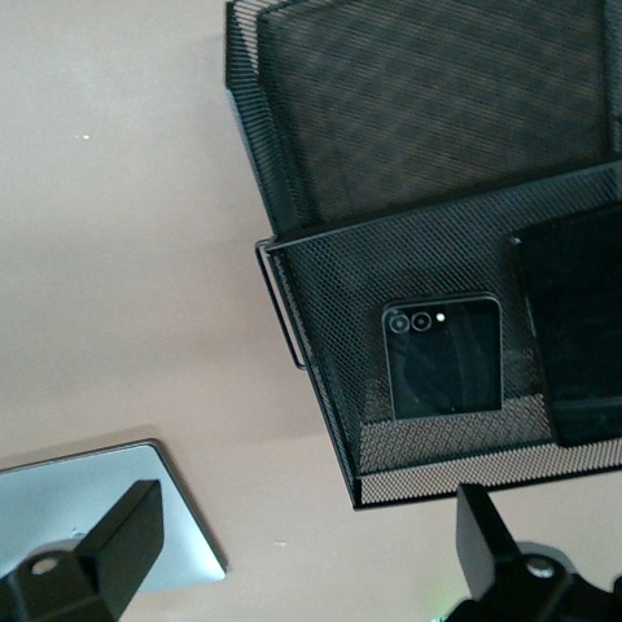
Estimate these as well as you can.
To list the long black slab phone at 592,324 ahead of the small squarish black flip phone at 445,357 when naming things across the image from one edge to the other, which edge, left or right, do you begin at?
right
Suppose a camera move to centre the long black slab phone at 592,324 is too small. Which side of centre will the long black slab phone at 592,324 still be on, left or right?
right
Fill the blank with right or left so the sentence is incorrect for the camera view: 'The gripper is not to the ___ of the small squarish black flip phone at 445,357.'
left
